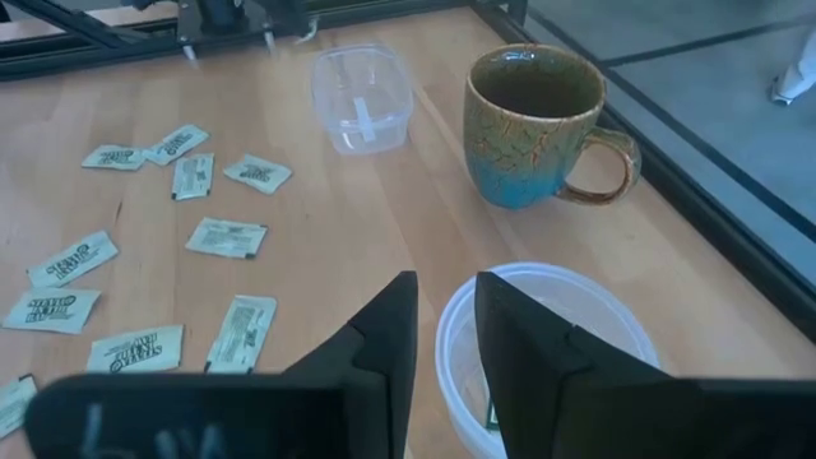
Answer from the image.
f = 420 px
**Question:** sideways move needed to align with the mug @ column 537, row 88?
(A) right by 10 centimetres
(B) left by 10 centimetres
**Answer:** A

**Question:** how far ahead along the gripper direction is the mug @ column 537, row 88
(A) 27 centimetres
(B) 81 centimetres
(C) 47 centimetres
**Answer:** A

**Question:** Point the gripper at the mug @ column 537, row 88: going by the camera picture, up or down?
(A) down
(B) up
**Answer:** B

